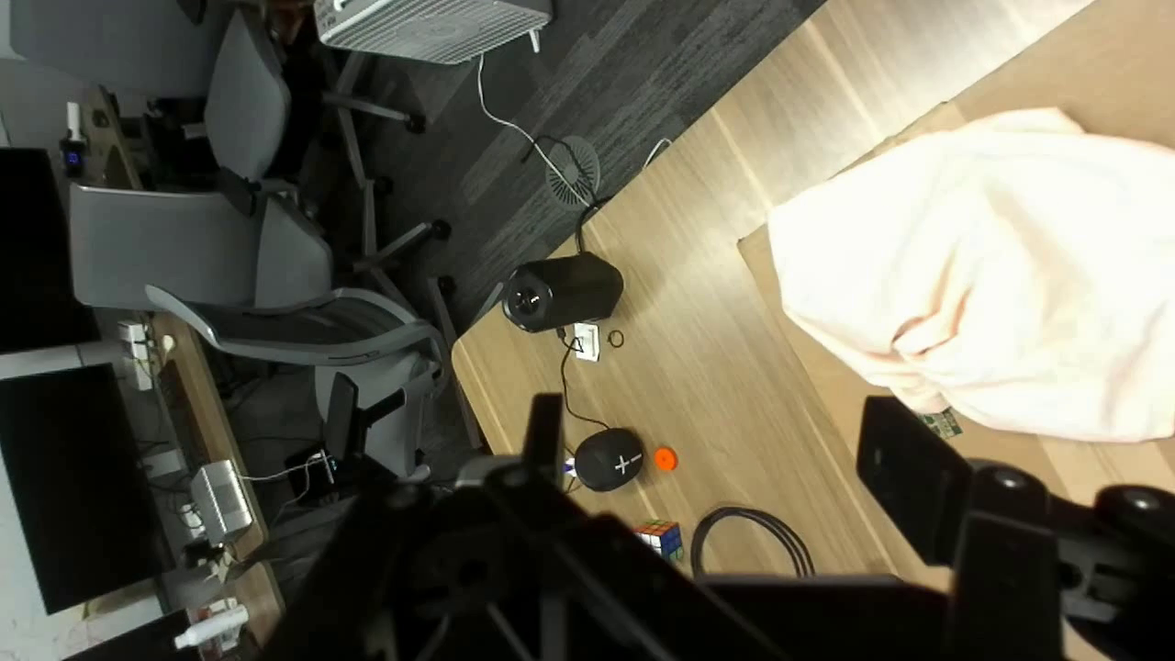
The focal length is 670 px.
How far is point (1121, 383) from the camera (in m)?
0.467
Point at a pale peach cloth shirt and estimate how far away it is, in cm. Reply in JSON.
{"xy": [1056, 276], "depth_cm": 45.3}
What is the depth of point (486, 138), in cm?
232.6
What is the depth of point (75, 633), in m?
2.402
